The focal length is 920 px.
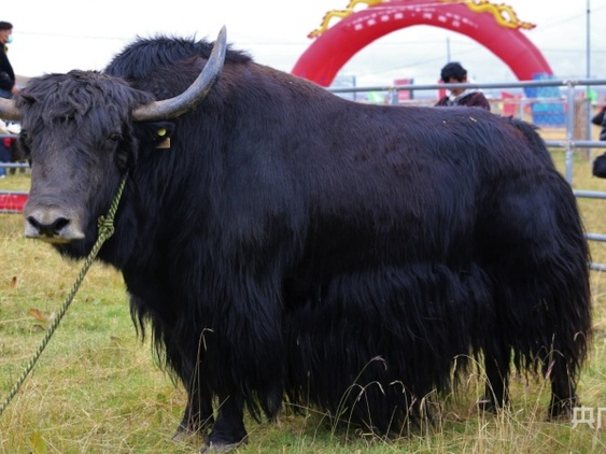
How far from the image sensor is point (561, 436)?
461cm

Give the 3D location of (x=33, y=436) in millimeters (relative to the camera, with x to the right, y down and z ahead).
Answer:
(-1147, 893, 3873)

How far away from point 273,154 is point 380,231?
67 centimetres

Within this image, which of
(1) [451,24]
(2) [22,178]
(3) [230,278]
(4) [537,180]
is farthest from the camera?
(1) [451,24]

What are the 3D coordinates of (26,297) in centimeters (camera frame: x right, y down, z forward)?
(-209, 53, 687)

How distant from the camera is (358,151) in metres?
4.56

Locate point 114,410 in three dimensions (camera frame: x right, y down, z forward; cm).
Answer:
(-98, 95, 474)

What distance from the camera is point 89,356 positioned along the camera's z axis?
561cm

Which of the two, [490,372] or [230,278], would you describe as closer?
[230,278]

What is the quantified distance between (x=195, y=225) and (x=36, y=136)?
31.5 inches

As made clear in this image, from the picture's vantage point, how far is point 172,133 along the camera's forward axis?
4125 millimetres

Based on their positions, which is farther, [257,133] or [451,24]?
[451,24]

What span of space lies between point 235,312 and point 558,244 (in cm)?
181

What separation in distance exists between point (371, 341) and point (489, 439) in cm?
75

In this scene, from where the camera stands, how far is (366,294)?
450 centimetres

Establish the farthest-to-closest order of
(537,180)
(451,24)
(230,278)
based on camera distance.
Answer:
(451,24) > (537,180) > (230,278)

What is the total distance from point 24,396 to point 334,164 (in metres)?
1.91

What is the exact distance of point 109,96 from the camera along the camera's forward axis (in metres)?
3.86

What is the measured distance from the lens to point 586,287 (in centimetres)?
501

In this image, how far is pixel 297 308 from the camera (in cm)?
446

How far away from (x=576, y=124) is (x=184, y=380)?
76.2ft

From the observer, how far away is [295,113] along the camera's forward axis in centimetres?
448

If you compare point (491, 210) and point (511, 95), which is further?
point (511, 95)
